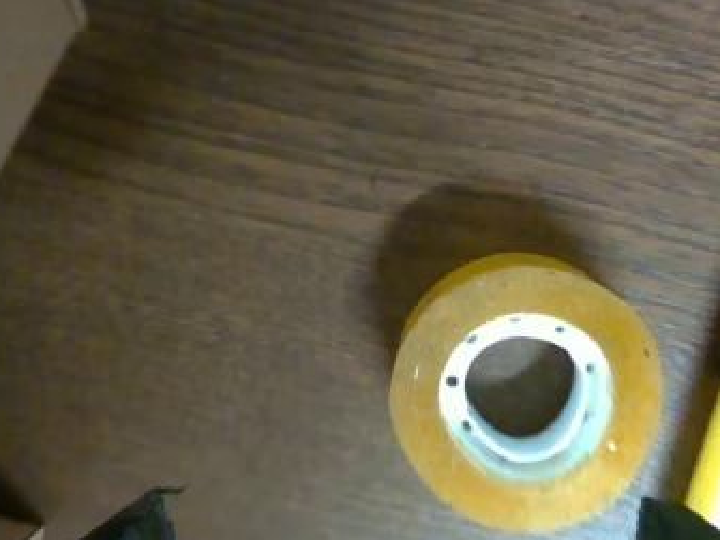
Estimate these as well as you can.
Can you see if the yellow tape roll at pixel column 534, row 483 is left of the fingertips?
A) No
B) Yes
A)
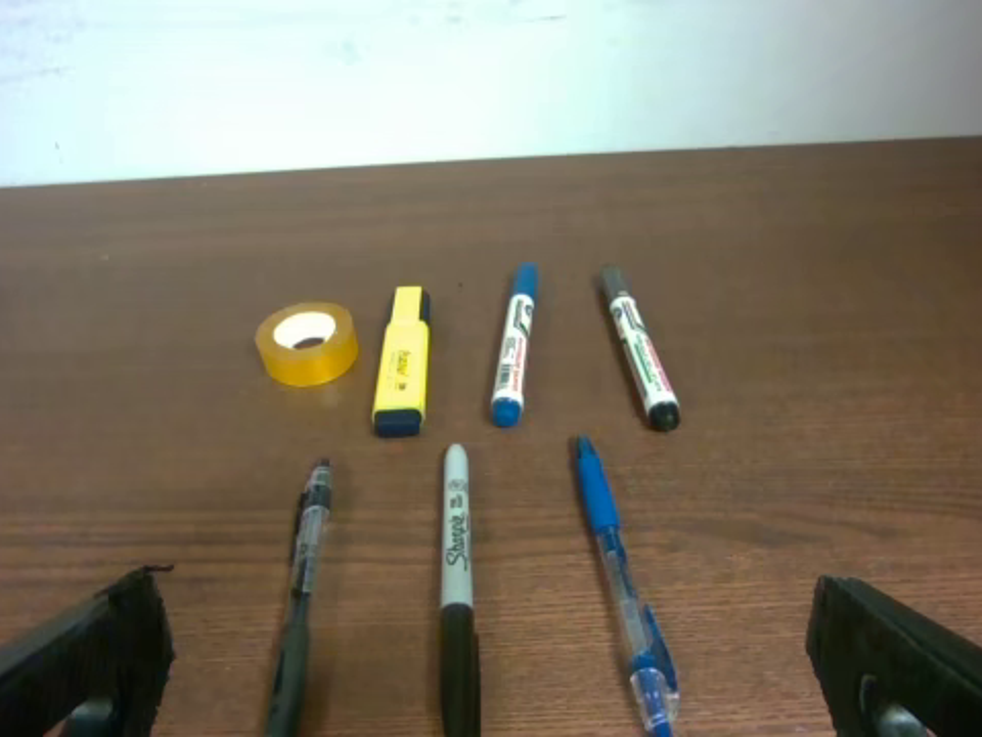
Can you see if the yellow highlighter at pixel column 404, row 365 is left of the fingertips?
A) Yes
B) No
A)
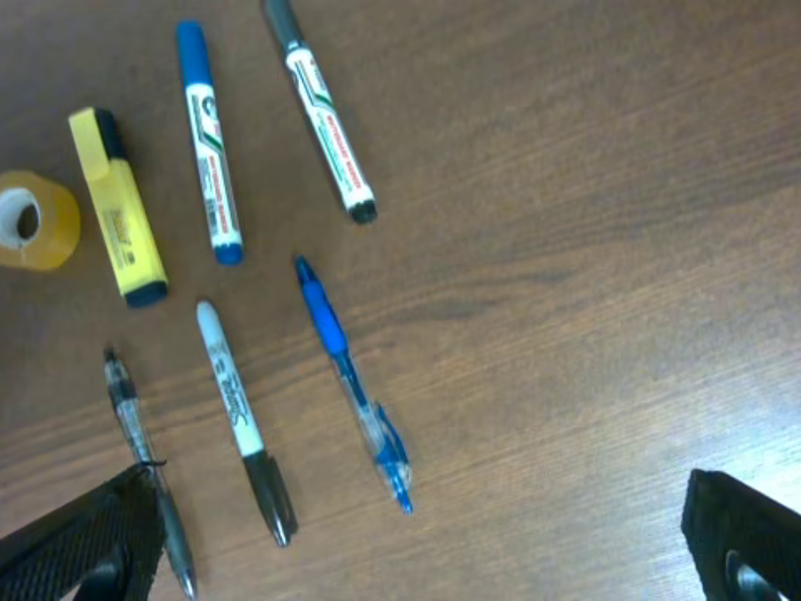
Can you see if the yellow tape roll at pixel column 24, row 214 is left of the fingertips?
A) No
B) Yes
B)
